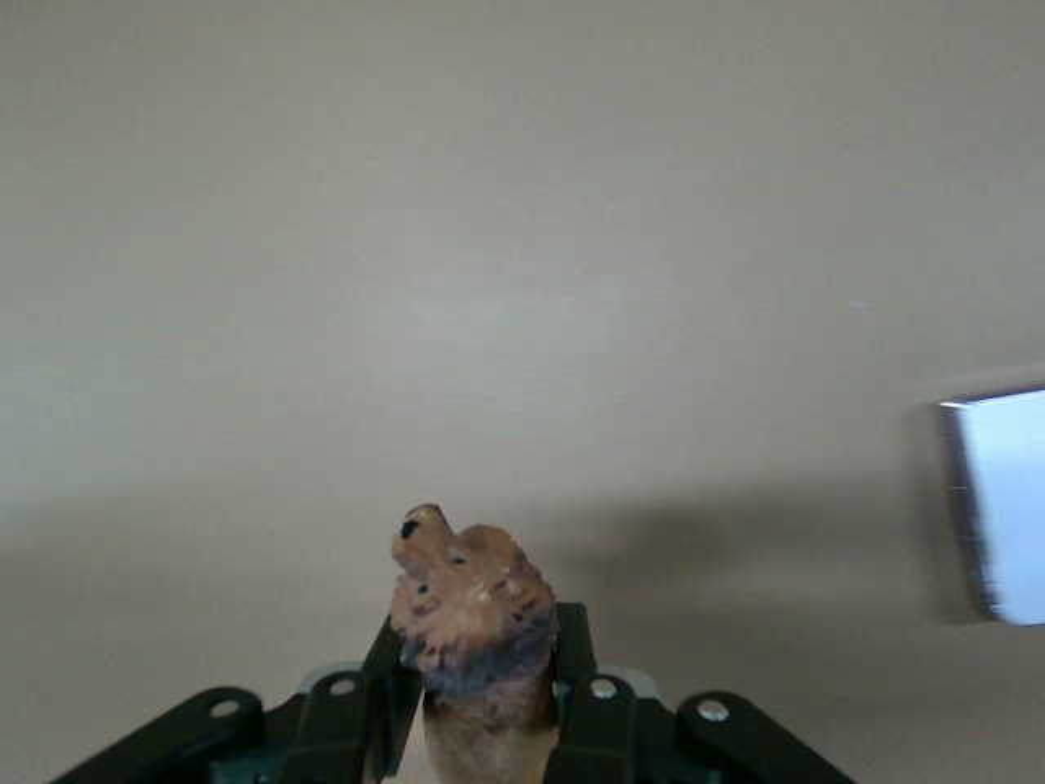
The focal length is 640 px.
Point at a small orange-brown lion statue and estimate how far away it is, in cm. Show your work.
Location: (471, 628)
Endpoints: (404, 644), (554, 642)
Span in pixels = √((554 − 404)² + (644 − 642)²) = 150 px
True span ≈ 3.2 cm
Distance from the camera = focal length × true span / span in pixels = 640 × 3.2 / 150 = 13.7 cm
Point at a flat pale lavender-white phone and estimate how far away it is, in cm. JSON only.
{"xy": [996, 505], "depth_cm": 23.9}
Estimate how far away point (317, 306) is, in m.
0.281
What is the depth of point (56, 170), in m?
0.300
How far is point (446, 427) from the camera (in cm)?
27.3
